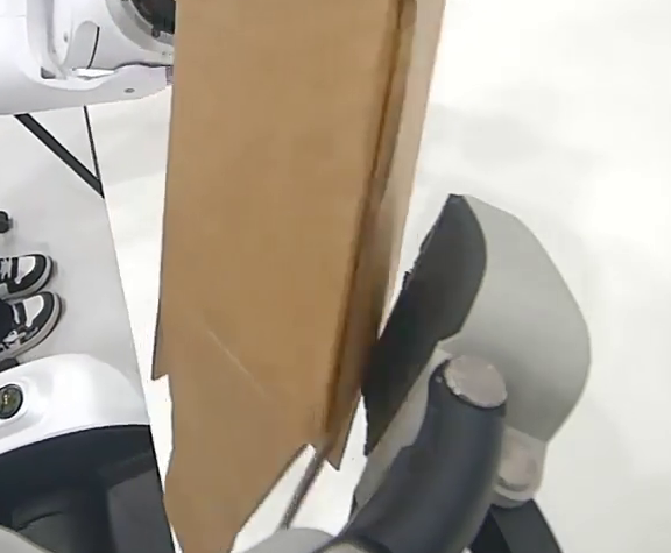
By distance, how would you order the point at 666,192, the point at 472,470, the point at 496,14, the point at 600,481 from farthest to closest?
1. the point at 496,14
2. the point at 666,192
3. the point at 600,481
4. the point at 472,470

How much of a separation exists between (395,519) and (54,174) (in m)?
1.40

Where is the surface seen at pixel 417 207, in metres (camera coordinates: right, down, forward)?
(0.048, -0.040, 0.375)

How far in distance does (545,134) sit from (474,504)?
331mm

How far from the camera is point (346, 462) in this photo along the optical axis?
12.92 inches

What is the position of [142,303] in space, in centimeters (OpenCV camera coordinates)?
(-13.8, 2.5, 40.0)

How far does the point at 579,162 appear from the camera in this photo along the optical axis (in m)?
0.36

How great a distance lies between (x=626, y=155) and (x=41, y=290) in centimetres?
104.8

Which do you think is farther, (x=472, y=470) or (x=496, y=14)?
(x=496, y=14)

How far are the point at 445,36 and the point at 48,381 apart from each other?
55.3cm

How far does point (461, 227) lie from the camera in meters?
0.10

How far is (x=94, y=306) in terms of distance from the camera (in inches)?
42.20

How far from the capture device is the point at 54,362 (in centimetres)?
64.7

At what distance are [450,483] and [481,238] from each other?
3.7 cm

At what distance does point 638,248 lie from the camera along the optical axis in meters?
0.34

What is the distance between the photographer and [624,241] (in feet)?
1.11

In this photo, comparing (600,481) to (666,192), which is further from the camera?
(666,192)

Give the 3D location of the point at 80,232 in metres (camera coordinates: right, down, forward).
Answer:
(-0.550, -0.074, 1.161)

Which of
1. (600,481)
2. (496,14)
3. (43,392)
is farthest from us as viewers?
(43,392)

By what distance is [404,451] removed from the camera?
82 millimetres

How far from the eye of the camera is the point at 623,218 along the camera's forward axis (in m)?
0.34

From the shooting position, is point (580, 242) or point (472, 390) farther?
point (580, 242)

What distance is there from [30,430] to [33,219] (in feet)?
2.51
